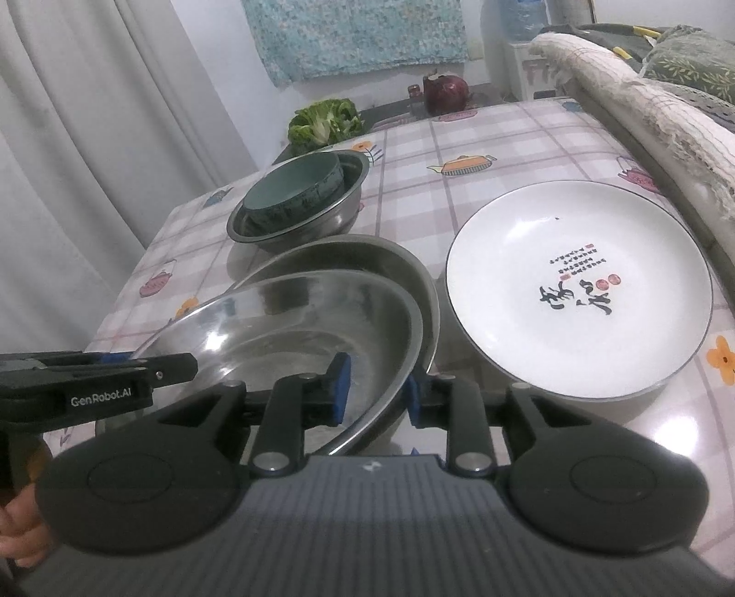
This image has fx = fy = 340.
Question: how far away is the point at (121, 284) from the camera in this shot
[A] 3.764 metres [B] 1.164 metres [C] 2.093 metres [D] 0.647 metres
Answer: B

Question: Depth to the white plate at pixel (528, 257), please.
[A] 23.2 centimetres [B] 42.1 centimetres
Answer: A

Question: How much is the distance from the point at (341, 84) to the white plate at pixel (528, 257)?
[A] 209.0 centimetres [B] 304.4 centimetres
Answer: A

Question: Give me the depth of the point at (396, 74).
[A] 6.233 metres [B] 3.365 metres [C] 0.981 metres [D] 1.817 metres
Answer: D

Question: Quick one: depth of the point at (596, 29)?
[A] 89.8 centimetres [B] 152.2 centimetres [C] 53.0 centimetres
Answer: C

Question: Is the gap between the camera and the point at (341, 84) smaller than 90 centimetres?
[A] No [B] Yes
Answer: A

